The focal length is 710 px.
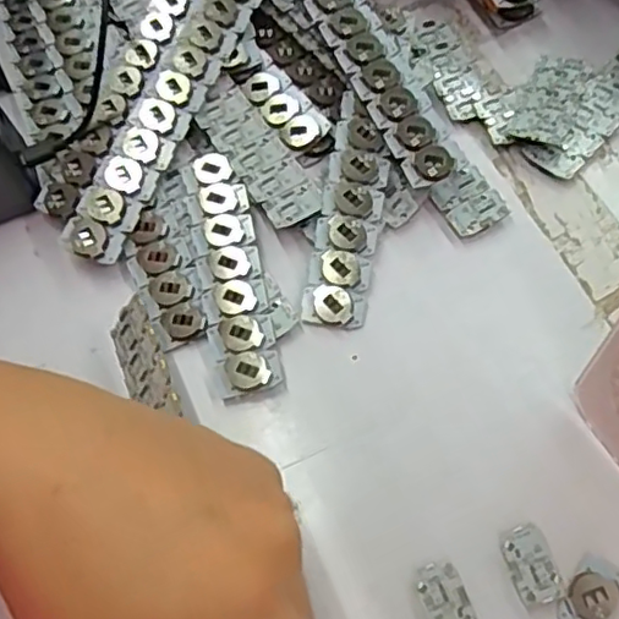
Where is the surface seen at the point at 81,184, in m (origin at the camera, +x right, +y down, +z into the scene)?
(-0.113, -0.062, 0.365)

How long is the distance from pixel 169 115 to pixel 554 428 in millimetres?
243

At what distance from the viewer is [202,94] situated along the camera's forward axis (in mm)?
377

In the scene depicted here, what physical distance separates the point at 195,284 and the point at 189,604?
18.3 centimetres

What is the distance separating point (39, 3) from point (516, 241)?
30.2 cm

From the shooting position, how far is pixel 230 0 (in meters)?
0.393

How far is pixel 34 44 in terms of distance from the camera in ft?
1.371

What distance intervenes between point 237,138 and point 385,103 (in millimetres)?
78

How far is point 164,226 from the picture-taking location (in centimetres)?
35.8

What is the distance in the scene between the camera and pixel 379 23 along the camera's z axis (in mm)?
373

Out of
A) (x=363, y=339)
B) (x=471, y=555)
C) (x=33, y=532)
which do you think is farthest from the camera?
(x=363, y=339)

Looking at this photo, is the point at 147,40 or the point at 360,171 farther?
the point at 147,40

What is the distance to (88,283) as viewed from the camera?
0.355 meters

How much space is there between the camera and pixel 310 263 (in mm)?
342

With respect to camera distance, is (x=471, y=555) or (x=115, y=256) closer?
(x=471, y=555)

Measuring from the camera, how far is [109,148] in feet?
1.208

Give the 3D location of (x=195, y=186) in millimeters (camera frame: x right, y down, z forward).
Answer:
(-57, -61, 363)

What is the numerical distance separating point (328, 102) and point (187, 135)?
7.6 centimetres

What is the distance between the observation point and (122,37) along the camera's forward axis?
0.408 m

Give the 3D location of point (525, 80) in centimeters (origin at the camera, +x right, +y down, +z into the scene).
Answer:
(11.8, -12.5, 38.3)

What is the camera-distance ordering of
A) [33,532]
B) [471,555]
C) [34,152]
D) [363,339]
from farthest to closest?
[34,152] > [363,339] > [471,555] > [33,532]

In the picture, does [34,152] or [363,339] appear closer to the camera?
[363,339]

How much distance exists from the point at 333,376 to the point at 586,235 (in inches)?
5.68
